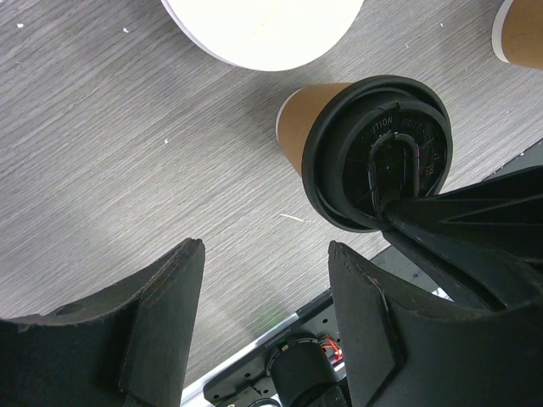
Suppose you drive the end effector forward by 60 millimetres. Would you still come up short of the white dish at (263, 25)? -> yes
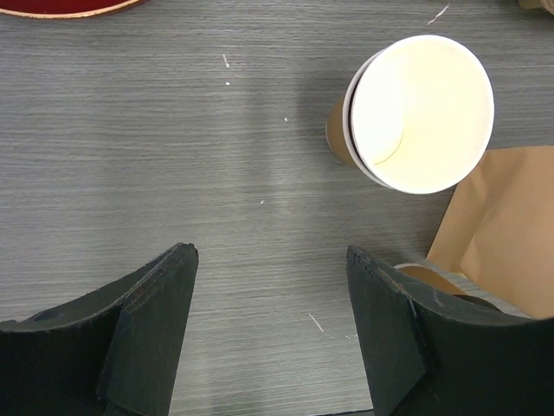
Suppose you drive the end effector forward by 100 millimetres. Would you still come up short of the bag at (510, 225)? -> no
